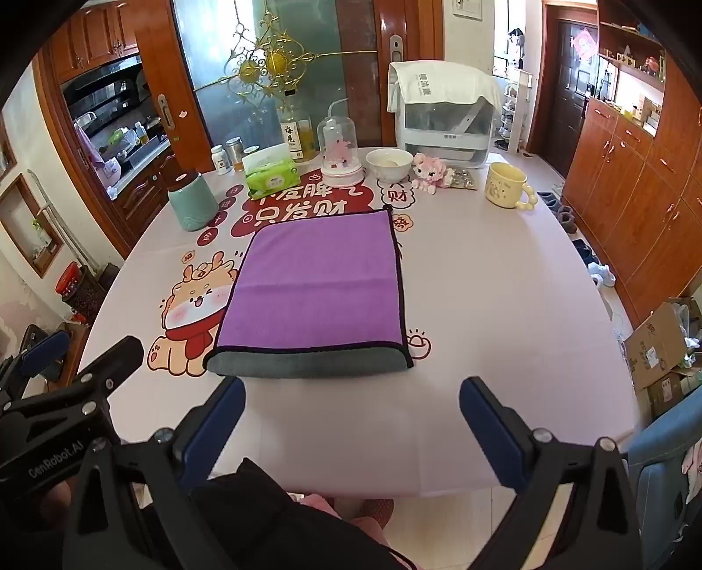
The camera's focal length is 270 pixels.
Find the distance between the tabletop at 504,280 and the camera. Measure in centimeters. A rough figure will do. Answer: 41 cm
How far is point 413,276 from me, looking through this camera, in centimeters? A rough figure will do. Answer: 43 cm
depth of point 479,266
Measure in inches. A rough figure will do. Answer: 17 in
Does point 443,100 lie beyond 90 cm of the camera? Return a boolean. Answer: false
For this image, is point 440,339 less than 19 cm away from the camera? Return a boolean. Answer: false
